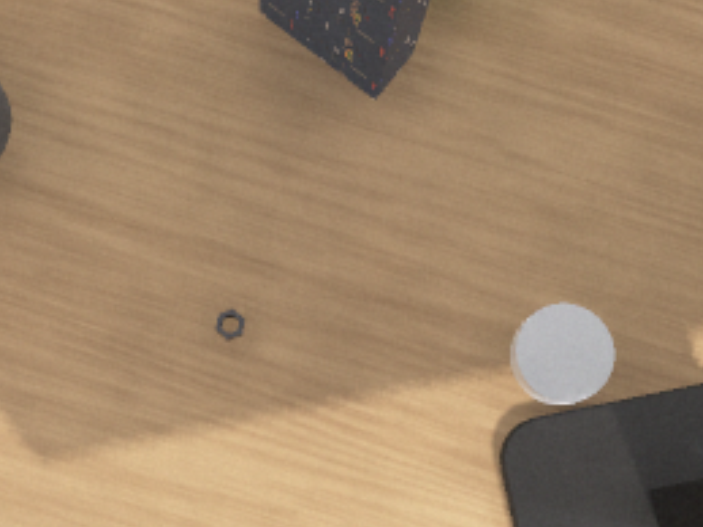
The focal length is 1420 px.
| camera depth of the cap at (563, 354) | 841 mm |
| depth at the point at (666, 514) | 818 mm |
| the point at (582, 354) to the cap at (563, 354) straight line | 11 mm |
| the point at (517, 362) distance from the point at (394, 39) | 204 mm |
| measured depth of the point at (80, 349) | 846 mm |
| the point at (500, 194) to the point at (560, 330) dist | 95 mm |
| the point at (500, 194) camera distance | 880 mm |
